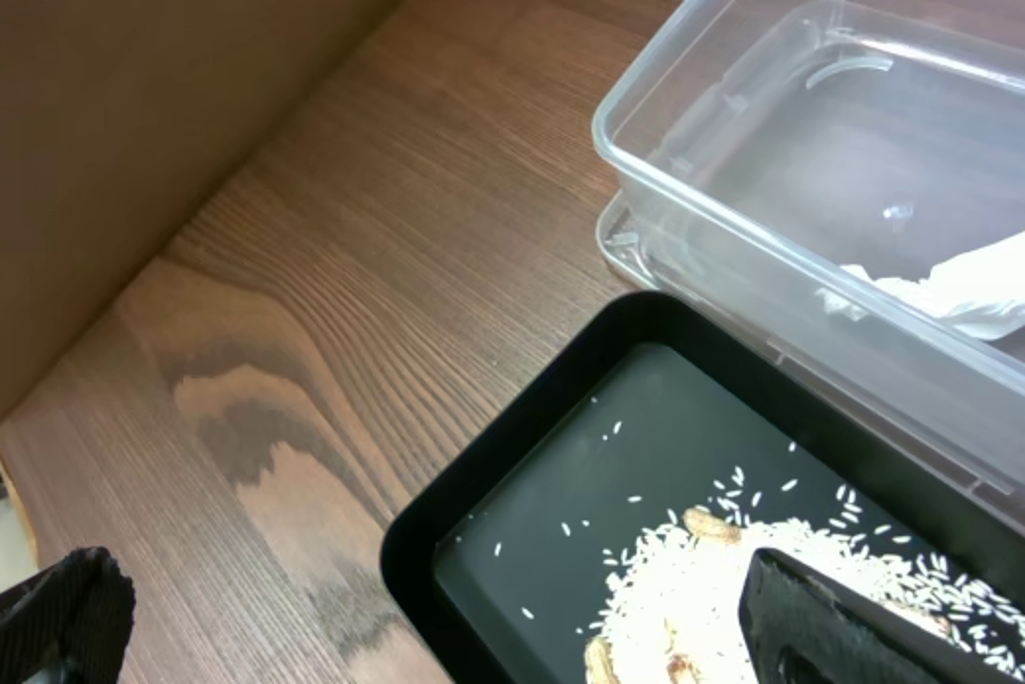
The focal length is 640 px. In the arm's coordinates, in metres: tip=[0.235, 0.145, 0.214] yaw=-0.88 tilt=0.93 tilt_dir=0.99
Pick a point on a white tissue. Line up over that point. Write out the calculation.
White tissue: pixel (984, 292)
Going straight down, the gripper lands at: (617, 622)
Error right in the image ~ 0.159 m
Error up in the image ~ 0.118 m
Image right, in the arm's axes = (cos(yaw), sin(yaw)) = (cos(-0.88), sin(-0.88)) = (0.637, -0.771)
Image up, in the arm's axes = (-sin(yaw), cos(yaw)) = (0.771, 0.637)
Move = error right * image right + error up * image up = 0.159 * (0.637, -0.771) + 0.118 * (0.771, 0.637) = (0.192, -0.047) m
Goal = tip + move = (0.235, 0.145) + (0.192, -0.047) = (0.427, 0.098) m
Length of the move = sqrt(0.192**2 + (-0.047)**2) = 0.198 m
Already lined up (within 0.02 m)? 0.198 >= 0.02, so no
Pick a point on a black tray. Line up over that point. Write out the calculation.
Black tray: pixel (653, 373)
Going straight down, the gripper lands at: (617, 622)
Error right in the image ~ 0.030 m
Error up in the image ~ 0.114 m
Image right, in the arm's axes = (cos(yaw), sin(yaw)) = (cos(-0.88), sin(-0.88)) = (0.637, -0.771)
Image up, in the arm's axes = (-sin(yaw), cos(yaw)) = (0.771, 0.637)
Move = error right * image right + error up * image up = 0.030 * (0.637, -0.771) + 0.114 * (0.771, 0.637) = (0.107, 0.049) m
Goal = tip + move = (0.235, 0.145) + (0.107, 0.049) = (0.342, 0.194) m
Length of the move = sqrt(0.107**2 + 0.049**2) = 0.118 m
Already lined up (within 0.02 m)? 0.118 >= 0.02, so no
